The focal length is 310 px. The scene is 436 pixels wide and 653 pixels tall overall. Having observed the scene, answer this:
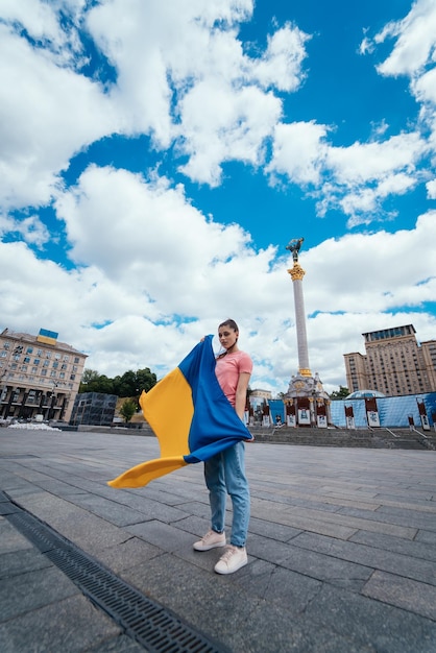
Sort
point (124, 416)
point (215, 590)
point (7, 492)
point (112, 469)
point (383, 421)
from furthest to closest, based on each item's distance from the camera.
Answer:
point (124, 416) → point (383, 421) → point (112, 469) → point (7, 492) → point (215, 590)

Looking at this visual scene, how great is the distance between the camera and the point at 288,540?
2771 millimetres

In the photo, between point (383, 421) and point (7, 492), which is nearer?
point (7, 492)

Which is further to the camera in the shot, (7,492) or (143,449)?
(143,449)

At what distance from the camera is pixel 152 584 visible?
6.38 ft

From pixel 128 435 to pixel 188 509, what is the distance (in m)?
28.1

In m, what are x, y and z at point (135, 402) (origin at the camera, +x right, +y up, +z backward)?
(-18.44, -16.82, -68.50)

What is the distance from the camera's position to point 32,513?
325 centimetres

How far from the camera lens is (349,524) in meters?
3.29

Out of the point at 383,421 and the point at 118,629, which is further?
the point at 383,421

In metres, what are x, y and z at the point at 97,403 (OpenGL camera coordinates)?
(-18.30, -11.64, -46.78)

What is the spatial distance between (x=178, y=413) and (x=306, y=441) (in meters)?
21.5

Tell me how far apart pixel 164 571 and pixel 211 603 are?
51 centimetres

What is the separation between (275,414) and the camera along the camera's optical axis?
142ft

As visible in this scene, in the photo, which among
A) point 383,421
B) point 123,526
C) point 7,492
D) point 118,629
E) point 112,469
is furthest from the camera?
point 383,421

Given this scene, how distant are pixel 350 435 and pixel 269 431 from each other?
24.0 ft

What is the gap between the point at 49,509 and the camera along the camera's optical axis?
3416 mm

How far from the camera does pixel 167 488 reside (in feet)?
16.0

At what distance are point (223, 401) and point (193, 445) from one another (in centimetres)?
44

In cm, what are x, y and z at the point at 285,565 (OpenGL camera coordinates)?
(49, -175, -226)

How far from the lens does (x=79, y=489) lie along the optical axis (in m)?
4.47

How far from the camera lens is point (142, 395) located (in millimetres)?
3230

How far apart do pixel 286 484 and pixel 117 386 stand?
76.9 m
